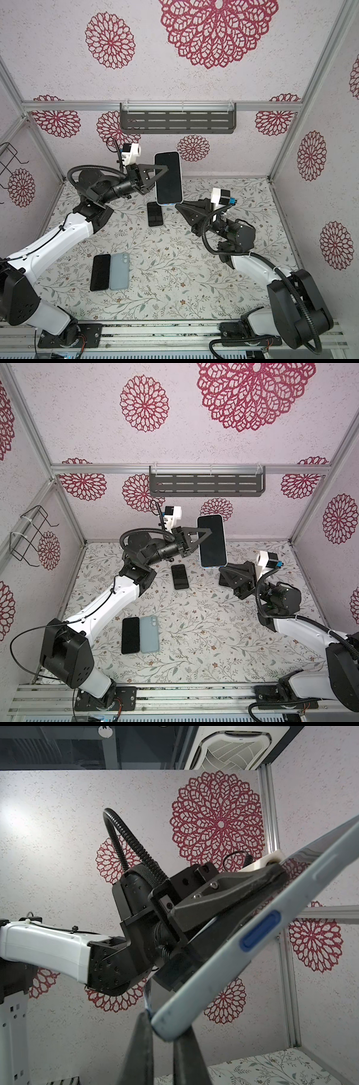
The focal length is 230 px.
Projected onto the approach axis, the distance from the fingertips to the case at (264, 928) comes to 14 millimeters.
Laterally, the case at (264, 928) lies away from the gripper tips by 41 millimeters to the right.
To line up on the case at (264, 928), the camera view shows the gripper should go up.
